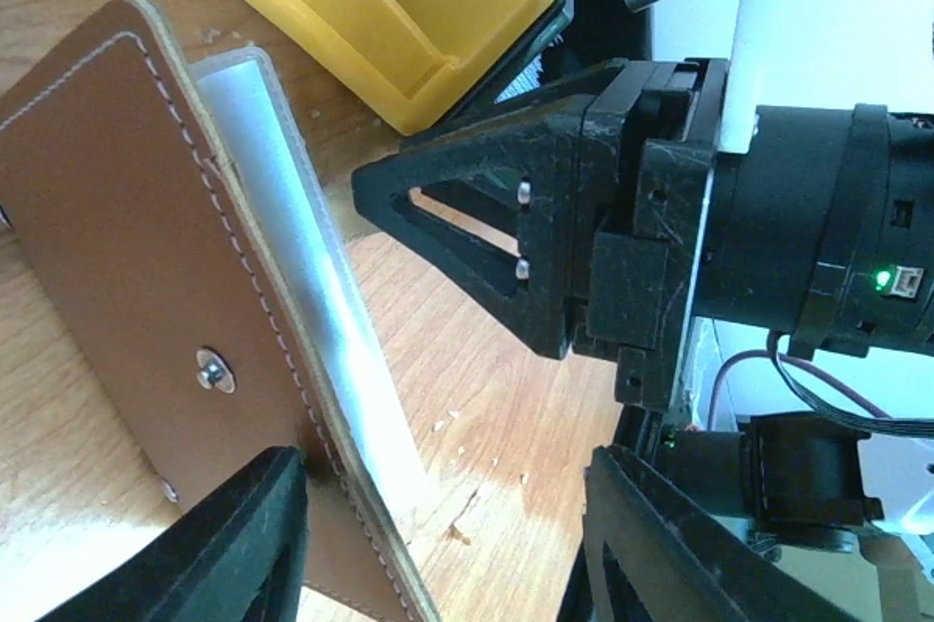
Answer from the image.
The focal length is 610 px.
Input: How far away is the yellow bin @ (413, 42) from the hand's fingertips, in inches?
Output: Looks like 5.6 inches.
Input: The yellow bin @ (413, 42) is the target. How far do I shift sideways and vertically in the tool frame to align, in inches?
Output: Go 0.4 inches to the left and 2.1 inches up.
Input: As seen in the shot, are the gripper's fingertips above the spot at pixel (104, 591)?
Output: Yes.
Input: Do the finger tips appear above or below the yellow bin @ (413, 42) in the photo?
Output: The finger tips appear below the yellow bin @ (413, 42) in the photo.
